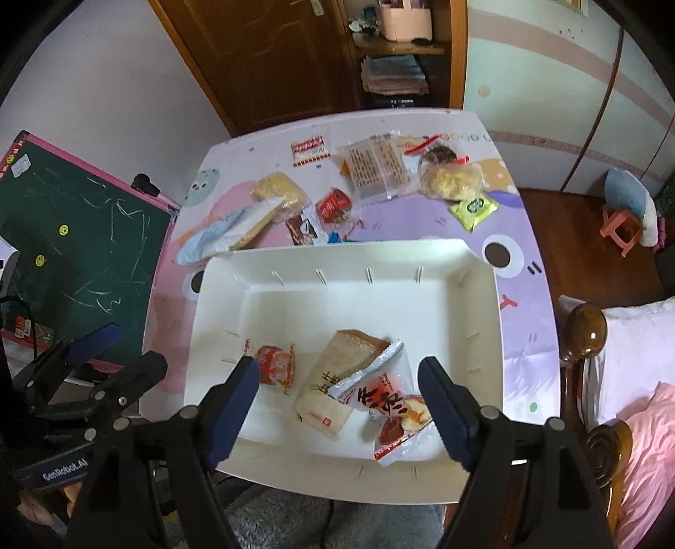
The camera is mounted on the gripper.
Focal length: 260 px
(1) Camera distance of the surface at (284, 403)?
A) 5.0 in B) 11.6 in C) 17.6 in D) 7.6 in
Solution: B) 11.6 in
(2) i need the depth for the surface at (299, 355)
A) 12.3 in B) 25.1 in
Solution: A) 12.3 in
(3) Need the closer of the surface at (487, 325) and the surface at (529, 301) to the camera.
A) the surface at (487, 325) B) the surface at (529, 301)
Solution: A) the surface at (487, 325)
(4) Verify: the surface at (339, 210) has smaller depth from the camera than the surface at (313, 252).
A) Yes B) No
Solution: B) No
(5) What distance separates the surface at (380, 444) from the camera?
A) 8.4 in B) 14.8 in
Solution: A) 8.4 in
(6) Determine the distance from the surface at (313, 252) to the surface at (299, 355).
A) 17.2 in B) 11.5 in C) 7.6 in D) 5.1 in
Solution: D) 5.1 in
